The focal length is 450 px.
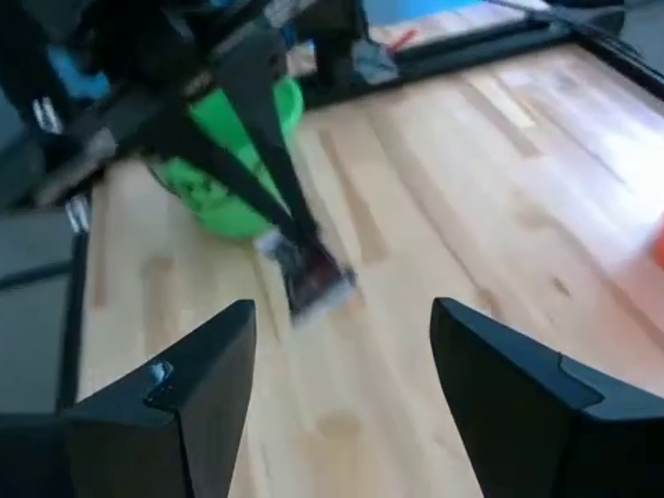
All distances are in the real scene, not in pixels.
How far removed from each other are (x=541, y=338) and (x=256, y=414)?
9.80 inches

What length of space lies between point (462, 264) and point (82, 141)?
0.359m

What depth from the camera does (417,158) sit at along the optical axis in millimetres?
551

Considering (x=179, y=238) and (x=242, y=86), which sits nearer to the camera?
(x=242, y=86)

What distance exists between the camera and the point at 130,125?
16.1cm

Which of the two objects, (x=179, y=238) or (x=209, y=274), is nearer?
(x=209, y=274)

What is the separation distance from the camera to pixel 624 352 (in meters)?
0.377

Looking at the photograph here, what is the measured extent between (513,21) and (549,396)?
0.783 meters

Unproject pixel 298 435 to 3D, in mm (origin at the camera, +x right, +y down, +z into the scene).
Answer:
(-27, 147, 355)

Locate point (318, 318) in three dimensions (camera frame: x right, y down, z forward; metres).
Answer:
(-0.013, 0.065, 0.420)

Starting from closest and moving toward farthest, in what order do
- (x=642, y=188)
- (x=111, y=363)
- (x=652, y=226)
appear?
(x=111, y=363) → (x=652, y=226) → (x=642, y=188)

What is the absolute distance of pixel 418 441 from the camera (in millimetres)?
345

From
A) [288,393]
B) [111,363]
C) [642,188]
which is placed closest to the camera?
[288,393]

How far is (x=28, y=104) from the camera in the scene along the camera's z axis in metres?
0.509

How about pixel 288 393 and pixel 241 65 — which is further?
pixel 288 393

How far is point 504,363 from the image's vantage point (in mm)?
77

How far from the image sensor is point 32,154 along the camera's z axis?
0.157 meters

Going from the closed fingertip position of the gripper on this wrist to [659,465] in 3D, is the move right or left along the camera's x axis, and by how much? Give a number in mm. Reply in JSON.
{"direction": "right", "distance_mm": 29}

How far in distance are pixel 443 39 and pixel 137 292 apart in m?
0.573

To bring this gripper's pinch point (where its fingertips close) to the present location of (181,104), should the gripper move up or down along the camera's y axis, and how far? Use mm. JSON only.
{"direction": "up", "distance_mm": 72}

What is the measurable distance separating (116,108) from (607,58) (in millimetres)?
707

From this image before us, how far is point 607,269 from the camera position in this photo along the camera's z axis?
0.429 metres

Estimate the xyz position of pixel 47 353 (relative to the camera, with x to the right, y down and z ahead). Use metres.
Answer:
(-0.910, 0.335, 1.394)

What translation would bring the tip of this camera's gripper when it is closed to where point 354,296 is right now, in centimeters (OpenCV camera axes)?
(1.6, 2.7, 32.3)

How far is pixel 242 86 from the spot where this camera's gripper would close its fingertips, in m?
0.104

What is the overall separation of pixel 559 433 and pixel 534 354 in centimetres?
1.6

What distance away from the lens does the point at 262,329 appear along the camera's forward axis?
1.368 feet
